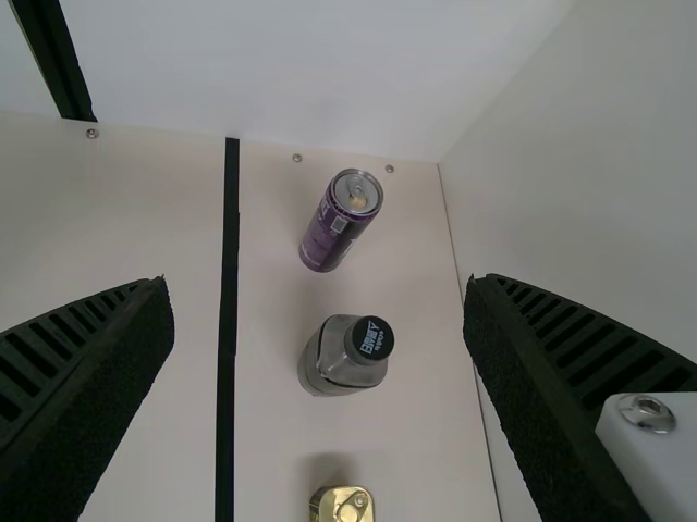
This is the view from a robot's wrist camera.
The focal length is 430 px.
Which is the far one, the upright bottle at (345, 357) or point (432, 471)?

Point (432, 471)

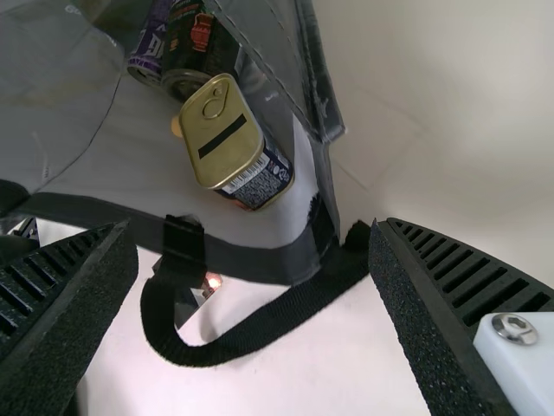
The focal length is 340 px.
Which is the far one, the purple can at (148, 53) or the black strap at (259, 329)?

The purple can

